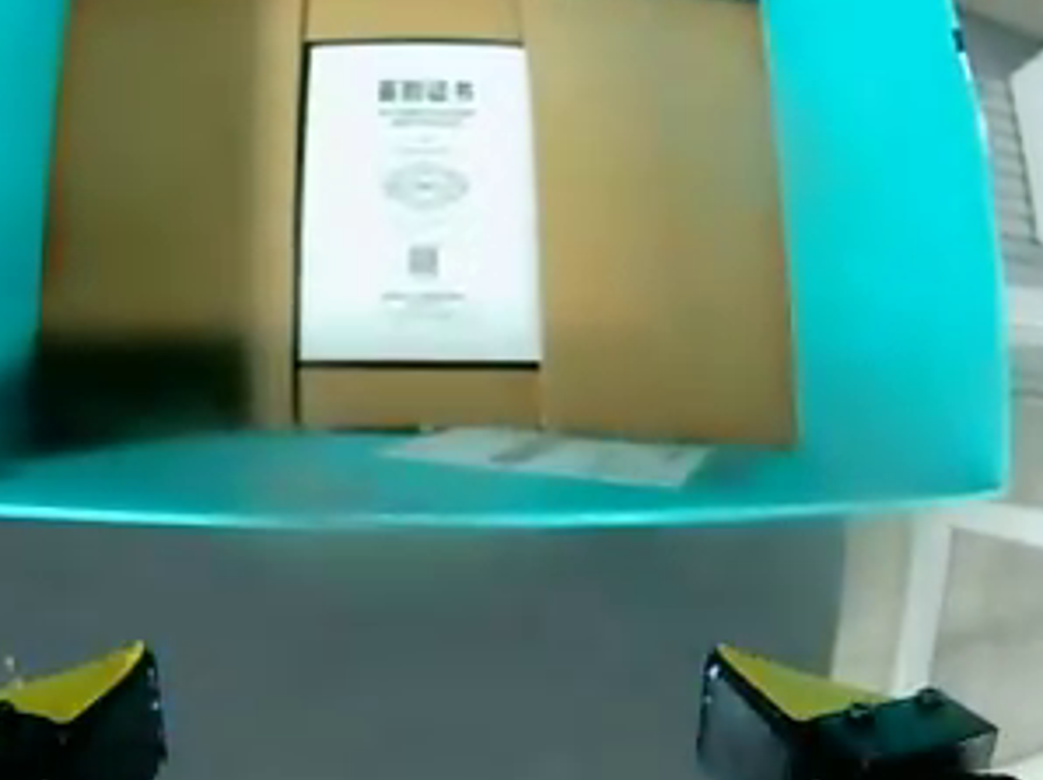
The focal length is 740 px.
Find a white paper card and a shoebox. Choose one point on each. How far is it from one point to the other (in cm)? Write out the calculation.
White paper card: pixel (421, 274), depth: about 34.6 cm
Shoebox: pixel (460, 169), depth: about 34.5 cm
Difference across the image: about 5.5 cm
Depth difference = 34.6 - 34.5 = 0.1 cm
Distance = sqrt(difference across the image^2 + depth difference^2) = sqrt(5.5^2 + 0.1^2) = 5.5 cm
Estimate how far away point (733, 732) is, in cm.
9.8
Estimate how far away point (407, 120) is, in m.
0.344
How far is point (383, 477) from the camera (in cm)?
24.4
